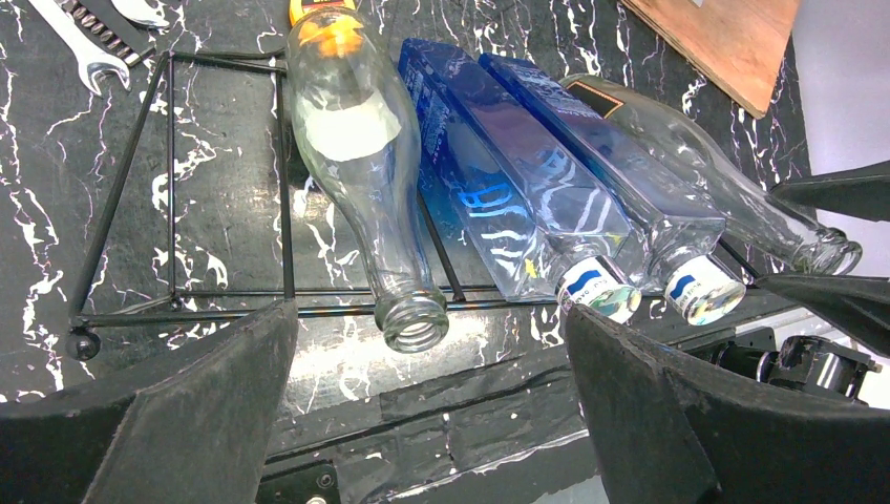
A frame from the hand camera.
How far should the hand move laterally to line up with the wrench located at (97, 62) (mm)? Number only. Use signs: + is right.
-258
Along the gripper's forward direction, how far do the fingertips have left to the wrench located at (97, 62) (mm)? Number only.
251
